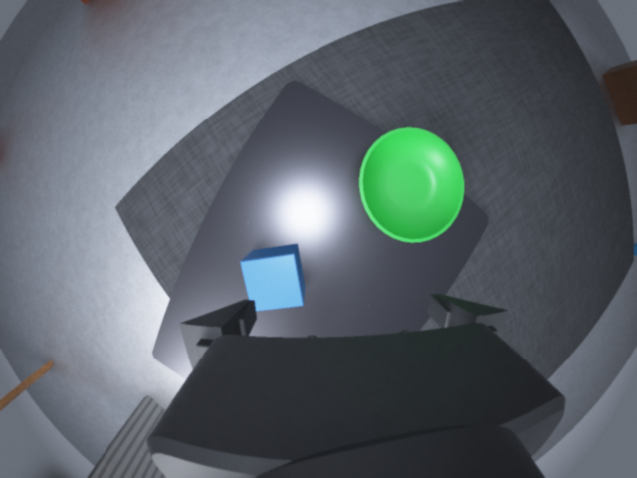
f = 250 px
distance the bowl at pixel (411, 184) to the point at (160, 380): 153.5 centimetres
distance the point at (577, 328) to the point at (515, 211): 38.4 centimetres
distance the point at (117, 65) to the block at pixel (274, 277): 146.1 centimetres
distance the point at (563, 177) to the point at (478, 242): 22.3 centimetres
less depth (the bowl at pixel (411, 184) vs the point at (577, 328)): the bowl at pixel (411, 184)
